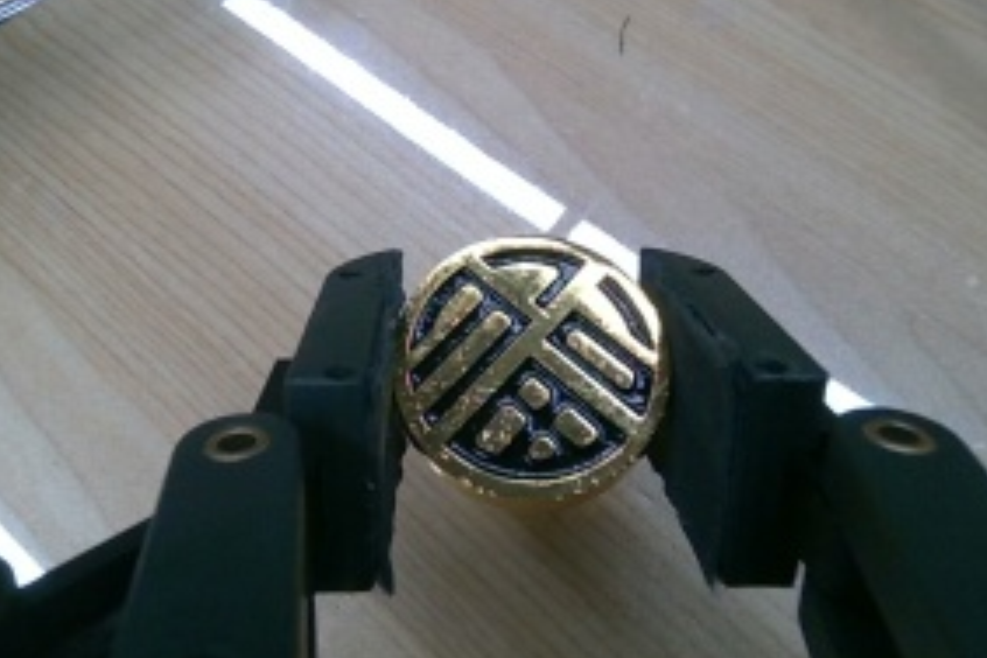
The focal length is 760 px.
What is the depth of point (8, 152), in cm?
15.8
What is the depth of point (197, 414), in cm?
13.3
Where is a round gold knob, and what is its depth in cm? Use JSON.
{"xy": [530, 386], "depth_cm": 8.7}
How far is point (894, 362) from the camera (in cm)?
13.0
